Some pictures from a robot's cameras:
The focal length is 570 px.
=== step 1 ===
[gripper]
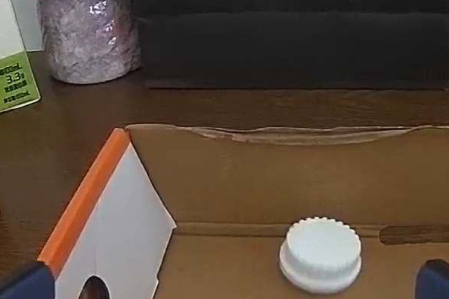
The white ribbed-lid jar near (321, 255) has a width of 4 centimetres.
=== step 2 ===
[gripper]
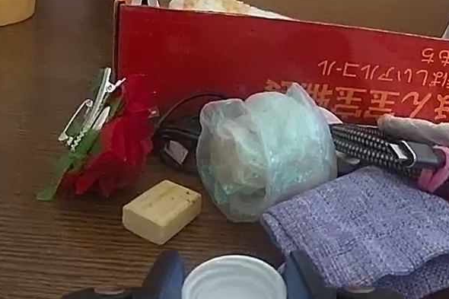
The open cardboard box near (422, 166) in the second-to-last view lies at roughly 28 centimetres from the camera.
